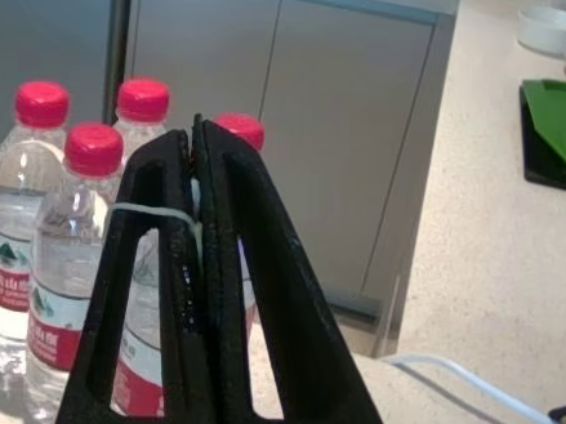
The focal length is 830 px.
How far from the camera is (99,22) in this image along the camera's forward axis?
1610 millimetres

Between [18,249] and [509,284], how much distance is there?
0.439 metres

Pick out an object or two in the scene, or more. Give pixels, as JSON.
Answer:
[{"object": "thin white string", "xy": [147, 210]}]

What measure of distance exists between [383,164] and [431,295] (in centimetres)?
99.0

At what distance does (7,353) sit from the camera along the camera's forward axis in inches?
21.40

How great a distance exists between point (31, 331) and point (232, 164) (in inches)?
15.95

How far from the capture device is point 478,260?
2.560ft

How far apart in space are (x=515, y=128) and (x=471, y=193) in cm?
19.7

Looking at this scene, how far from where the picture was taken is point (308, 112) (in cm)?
167.1

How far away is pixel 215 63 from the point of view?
65.05 inches

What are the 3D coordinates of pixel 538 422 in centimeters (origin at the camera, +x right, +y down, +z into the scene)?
(16.3, 13.8, 59.0)

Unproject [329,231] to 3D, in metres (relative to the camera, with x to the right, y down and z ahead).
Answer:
(0.088, 0.039, 1.798)

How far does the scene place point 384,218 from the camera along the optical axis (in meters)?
1.751

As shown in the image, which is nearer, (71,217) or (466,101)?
(71,217)

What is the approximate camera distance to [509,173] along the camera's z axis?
36.88 inches

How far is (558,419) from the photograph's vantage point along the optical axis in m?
0.579

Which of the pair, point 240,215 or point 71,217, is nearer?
point 240,215
